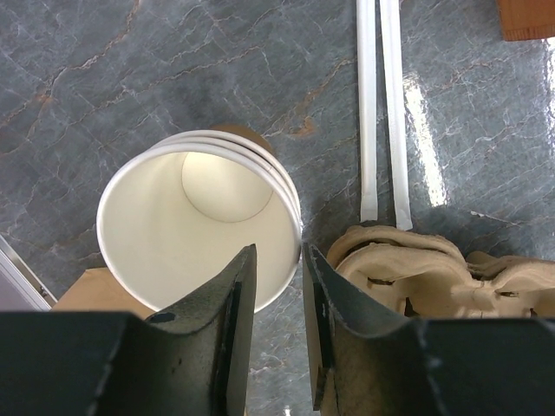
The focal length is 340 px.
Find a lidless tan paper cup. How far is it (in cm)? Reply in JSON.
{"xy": [206, 194], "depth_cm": 22.9}
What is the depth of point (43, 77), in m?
0.227
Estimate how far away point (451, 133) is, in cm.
24.8
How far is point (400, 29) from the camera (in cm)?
22.0
